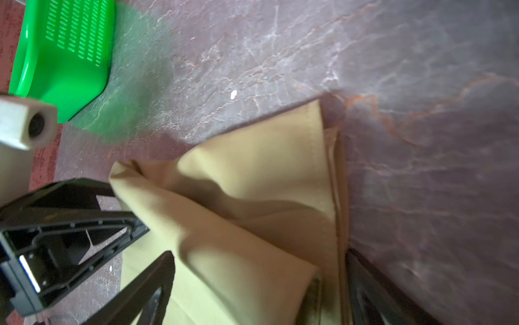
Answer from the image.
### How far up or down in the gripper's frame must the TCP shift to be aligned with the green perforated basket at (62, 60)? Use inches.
3.4 inches up.

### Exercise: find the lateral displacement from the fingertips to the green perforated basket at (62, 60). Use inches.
11.9 inches left.

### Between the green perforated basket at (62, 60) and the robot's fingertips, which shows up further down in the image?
The robot's fingertips.

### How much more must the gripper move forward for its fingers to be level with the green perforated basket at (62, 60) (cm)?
26.2 centimeters.

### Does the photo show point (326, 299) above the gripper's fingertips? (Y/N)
N.

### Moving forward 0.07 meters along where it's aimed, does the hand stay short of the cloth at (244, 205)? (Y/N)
N.

